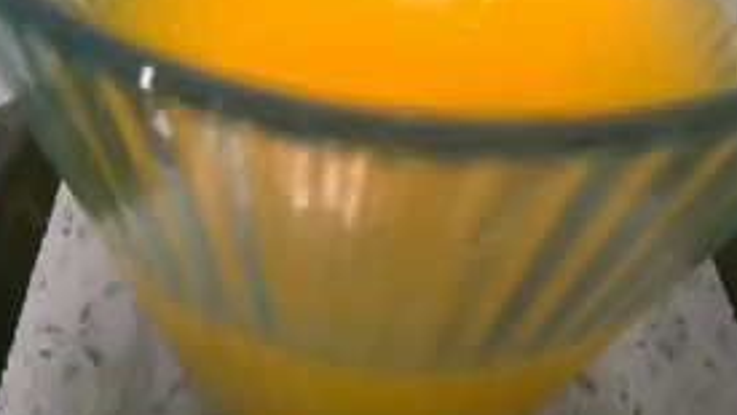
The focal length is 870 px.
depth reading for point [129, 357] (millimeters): 147
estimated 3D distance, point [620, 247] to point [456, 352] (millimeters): 21
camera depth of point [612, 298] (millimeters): 76
